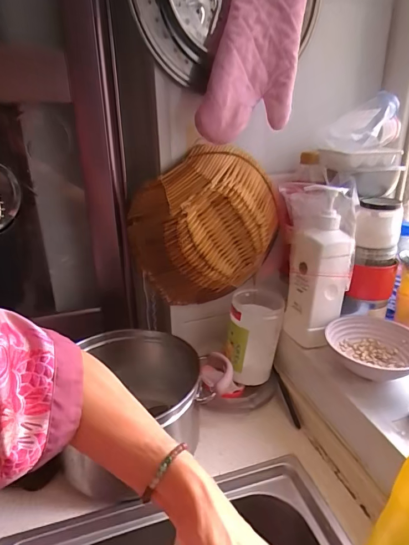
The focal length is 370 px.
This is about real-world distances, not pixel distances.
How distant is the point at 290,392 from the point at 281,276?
0.242 metres

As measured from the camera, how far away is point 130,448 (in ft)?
0.986

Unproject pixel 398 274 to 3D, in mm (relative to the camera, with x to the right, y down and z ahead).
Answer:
(360, 5, 693)

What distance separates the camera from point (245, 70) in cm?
58.5

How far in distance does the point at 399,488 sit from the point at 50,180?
1.025 m

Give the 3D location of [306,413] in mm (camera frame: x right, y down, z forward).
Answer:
(185, 256, 677)

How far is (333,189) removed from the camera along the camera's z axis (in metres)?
0.617

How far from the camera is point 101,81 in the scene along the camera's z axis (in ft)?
2.054

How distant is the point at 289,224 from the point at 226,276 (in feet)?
0.542

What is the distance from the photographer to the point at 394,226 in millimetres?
632

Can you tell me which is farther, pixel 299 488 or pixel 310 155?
pixel 310 155

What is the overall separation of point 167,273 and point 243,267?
0.482ft

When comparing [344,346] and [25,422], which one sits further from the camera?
[344,346]

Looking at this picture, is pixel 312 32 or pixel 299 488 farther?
pixel 312 32

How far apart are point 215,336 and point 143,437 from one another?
0.525 meters

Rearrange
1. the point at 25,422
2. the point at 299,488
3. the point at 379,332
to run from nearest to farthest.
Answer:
the point at 25,422 → the point at 299,488 → the point at 379,332

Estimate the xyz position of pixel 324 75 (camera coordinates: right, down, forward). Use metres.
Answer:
(0.249, -0.409, 0.773)

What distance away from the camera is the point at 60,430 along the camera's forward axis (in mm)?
299

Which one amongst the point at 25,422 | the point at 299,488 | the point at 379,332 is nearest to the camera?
the point at 25,422

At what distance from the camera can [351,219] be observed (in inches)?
24.61

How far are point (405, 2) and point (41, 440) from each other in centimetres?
89.7

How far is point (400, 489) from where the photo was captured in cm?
38.7

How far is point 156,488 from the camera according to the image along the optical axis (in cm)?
29.3
